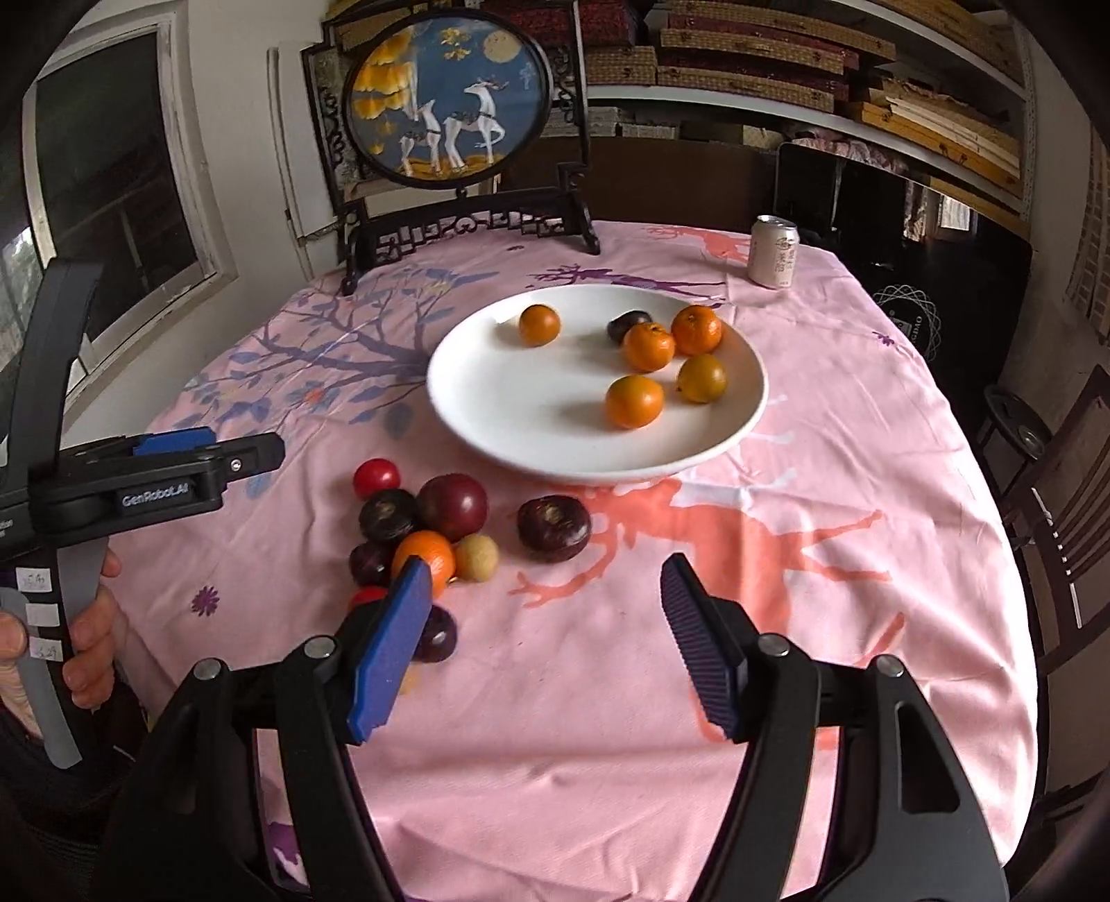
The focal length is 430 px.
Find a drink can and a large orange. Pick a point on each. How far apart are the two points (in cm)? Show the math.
Drink can: at (772, 254), depth ≈ 44.8 cm
Large orange: at (429, 546), depth ≈ 20.6 cm
Difference across the image ≈ 45.7 cm
Depth difference = 44.8 - 20.6 = 24.2 cm
Distance = √(difference across the image² + depth difference²) = √(45.7² + 24.2²) = 51.7 cm
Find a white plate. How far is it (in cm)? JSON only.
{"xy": [529, 409], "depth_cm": 31.7}
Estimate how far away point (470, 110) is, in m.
0.466
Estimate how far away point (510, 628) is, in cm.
20.4
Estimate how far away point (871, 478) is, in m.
0.242
